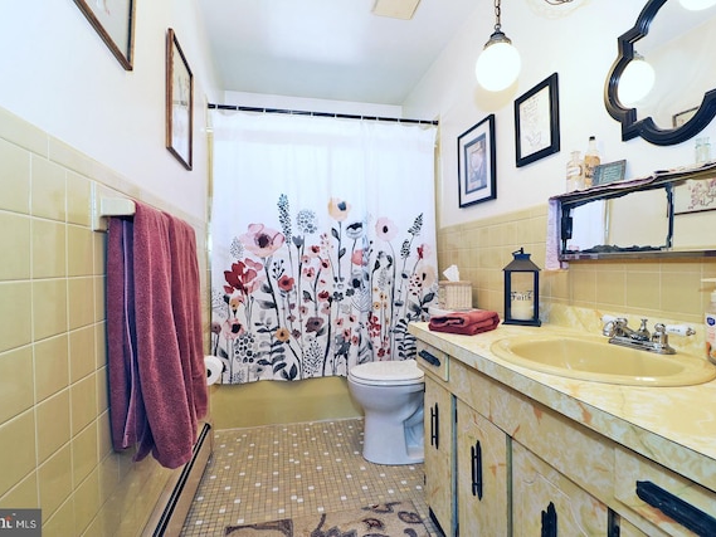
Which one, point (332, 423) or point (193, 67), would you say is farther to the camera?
point (332, 423)

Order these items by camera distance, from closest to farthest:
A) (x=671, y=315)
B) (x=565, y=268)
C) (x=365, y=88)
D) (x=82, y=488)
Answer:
(x=82, y=488) < (x=671, y=315) < (x=565, y=268) < (x=365, y=88)

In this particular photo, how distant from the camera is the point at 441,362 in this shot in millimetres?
1276

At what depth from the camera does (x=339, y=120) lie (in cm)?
225

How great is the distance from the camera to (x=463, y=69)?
6.78 ft

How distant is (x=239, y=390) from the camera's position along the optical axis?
222 centimetres

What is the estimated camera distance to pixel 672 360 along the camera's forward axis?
0.90 m

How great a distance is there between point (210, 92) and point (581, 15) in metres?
2.02

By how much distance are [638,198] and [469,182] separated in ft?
3.27

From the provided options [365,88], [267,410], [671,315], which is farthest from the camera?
[365,88]

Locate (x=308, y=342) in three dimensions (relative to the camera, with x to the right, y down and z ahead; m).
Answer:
(-0.31, 0.46, 2.21)

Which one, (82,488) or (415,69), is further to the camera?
(415,69)

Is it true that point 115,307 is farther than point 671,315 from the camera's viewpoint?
No

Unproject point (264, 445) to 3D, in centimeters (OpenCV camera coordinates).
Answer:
(-53, 101, 202)

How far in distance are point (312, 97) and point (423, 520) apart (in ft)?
9.62

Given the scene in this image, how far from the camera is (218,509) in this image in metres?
1.49

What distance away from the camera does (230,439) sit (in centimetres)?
210

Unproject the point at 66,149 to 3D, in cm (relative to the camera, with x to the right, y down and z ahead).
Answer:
(-59, -24, 72)

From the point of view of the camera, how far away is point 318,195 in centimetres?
221

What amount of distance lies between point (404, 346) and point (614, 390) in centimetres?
165

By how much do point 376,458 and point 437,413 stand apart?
706 mm

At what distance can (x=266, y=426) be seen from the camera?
224 cm

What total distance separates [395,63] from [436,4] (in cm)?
58
